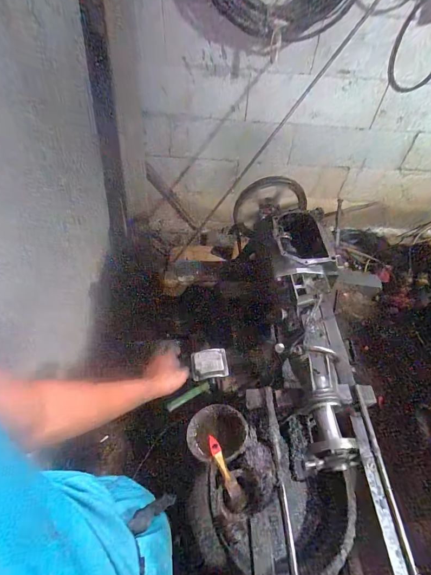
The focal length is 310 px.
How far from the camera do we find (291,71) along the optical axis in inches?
48.22

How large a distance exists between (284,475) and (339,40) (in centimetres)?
138.9

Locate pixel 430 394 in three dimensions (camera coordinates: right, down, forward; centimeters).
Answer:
(103.5, 51.6, 143.5)

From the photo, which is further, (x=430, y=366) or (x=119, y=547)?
(x=430, y=366)

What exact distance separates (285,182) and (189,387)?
64.3cm

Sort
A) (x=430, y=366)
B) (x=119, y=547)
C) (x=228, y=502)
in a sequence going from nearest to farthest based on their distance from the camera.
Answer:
(x=119, y=547), (x=228, y=502), (x=430, y=366)

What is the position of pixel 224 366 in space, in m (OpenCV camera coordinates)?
(0.023, 0.194, 0.755)

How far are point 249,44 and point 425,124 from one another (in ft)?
2.930

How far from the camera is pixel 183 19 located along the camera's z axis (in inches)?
38.45

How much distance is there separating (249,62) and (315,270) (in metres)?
0.932

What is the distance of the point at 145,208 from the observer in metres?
1.861

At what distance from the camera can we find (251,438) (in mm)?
632

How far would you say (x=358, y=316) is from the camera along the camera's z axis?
5.568ft

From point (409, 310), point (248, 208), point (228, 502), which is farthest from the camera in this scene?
point (409, 310)

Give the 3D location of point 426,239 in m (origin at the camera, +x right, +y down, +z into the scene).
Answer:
(1.316, -0.297, 1.897)

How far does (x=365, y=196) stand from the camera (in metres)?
1.699

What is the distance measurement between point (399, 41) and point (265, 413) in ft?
4.719

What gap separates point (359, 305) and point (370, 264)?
0.806 ft

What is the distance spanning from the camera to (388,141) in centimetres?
147.9

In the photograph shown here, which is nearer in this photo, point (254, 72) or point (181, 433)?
point (181, 433)

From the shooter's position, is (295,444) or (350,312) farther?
(350,312)

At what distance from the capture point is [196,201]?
5.715ft

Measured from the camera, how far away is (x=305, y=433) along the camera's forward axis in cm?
60.1
